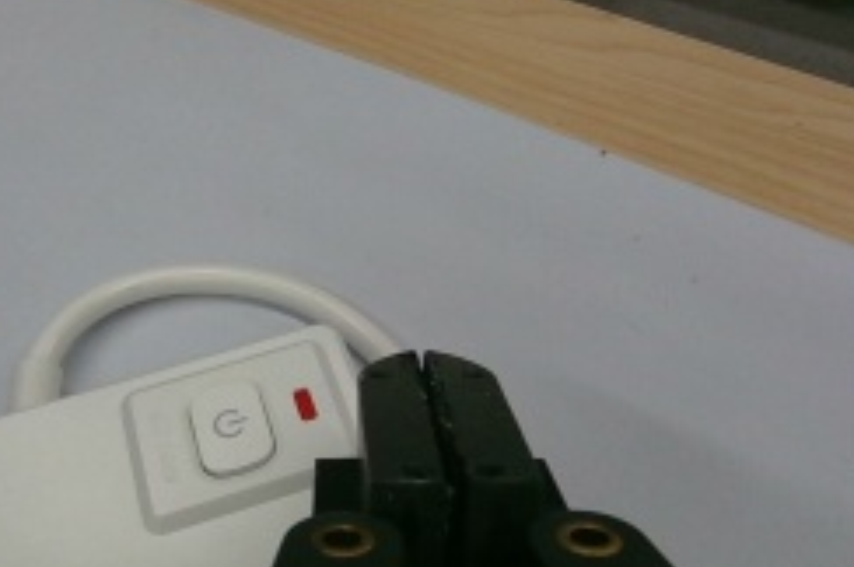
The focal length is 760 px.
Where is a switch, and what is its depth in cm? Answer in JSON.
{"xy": [229, 421], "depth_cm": 13.3}
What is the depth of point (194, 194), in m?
0.205
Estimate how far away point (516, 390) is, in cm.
16.8
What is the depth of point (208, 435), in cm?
13.2
